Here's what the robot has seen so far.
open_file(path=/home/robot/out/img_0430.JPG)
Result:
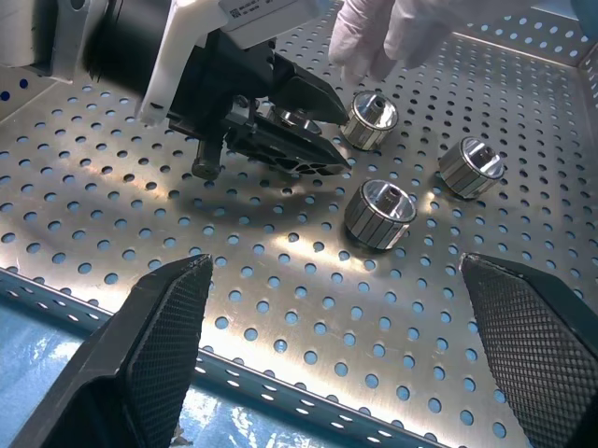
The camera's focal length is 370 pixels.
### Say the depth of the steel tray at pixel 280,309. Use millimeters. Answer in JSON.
{"estimate_mm": 211}

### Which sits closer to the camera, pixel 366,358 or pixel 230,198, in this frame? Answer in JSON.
{"estimate": "pixel 366,358"}

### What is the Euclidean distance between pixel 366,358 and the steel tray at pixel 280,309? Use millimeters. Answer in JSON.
{"estimate_mm": 55}

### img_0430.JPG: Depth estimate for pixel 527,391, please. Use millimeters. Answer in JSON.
{"estimate_mm": 74}

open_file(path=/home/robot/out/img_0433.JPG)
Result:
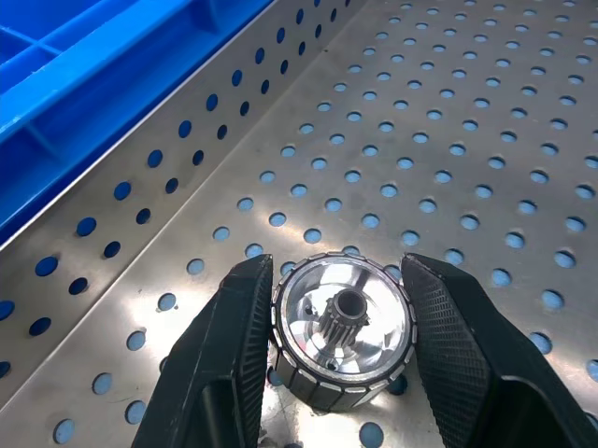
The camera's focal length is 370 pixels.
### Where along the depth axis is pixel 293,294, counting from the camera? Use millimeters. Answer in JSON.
{"estimate_mm": 99}

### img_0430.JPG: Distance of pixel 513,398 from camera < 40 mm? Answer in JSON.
{"estimate": false}

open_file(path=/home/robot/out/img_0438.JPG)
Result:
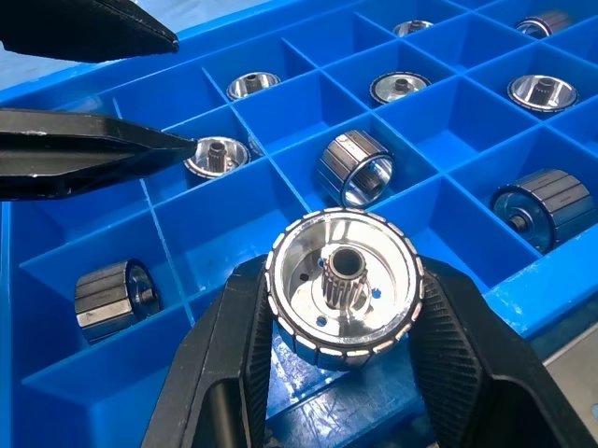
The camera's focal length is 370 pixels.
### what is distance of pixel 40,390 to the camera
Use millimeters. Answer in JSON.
{"estimate_mm": 117}

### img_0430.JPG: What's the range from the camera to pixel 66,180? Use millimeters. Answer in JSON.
{"estimate_mm": 244}

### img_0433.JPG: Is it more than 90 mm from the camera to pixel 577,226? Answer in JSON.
{"estimate": true}

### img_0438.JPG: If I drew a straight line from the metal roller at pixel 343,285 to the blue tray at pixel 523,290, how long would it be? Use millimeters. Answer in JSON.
{"estimate_mm": 54}

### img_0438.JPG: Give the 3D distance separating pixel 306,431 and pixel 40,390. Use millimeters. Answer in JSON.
{"estimate_mm": 88}

